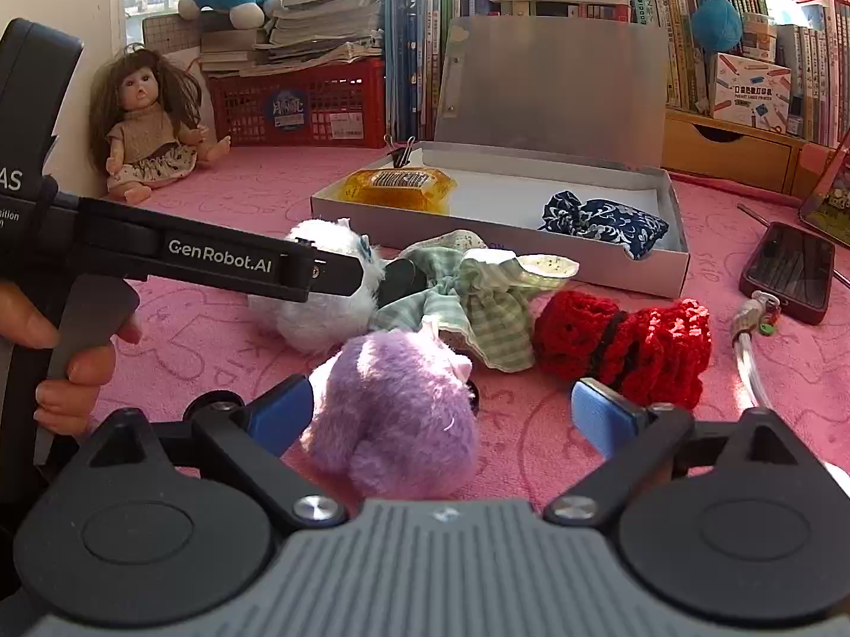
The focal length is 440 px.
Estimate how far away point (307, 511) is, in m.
0.055
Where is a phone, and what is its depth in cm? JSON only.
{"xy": [789, 269], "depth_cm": 29.0}
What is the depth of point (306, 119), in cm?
69.3
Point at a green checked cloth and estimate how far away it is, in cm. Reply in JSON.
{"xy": [482, 307], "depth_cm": 21.9}
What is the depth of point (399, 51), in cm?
60.8
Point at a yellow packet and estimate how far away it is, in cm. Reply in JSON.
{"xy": [400, 188], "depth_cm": 34.2}
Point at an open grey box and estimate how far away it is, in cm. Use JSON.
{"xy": [500, 229], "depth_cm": 30.2}
